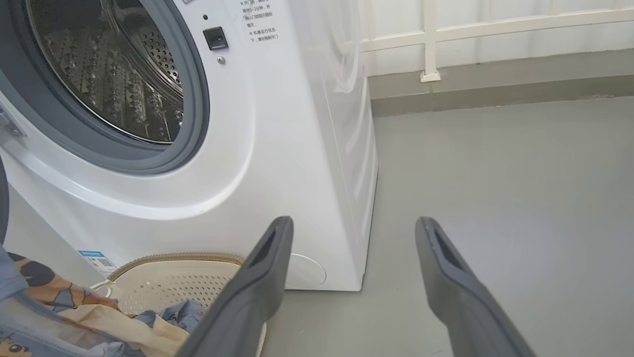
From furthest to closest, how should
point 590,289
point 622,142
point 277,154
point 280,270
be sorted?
point 622,142
point 590,289
point 277,154
point 280,270

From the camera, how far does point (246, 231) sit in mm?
499

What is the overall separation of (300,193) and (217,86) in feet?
0.541

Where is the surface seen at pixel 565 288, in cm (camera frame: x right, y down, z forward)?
(40.4, 18.0, 47.3)

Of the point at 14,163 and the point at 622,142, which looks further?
the point at 622,142

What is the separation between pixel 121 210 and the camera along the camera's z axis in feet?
1.752

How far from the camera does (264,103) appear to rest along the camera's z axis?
351 mm

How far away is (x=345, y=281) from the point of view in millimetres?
527

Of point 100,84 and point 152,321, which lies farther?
point 100,84

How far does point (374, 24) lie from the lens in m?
1.045

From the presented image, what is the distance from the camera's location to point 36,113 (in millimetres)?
462

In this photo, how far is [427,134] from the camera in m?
0.943

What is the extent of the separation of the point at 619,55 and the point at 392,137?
2.679 ft

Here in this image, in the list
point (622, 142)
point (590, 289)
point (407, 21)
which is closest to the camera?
point (590, 289)

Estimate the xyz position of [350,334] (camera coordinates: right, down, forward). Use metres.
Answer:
(0.054, 0.253, 0.507)

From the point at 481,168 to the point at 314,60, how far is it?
1.956 feet

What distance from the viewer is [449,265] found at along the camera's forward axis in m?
0.082

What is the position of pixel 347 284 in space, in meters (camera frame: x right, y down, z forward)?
(0.052, 0.179, 0.531)

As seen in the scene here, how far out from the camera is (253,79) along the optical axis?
0.334m

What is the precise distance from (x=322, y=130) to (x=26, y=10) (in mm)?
434

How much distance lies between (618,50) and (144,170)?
142.7 centimetres

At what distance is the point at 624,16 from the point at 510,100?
1.296 ft

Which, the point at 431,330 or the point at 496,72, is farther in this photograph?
the point at 496,72
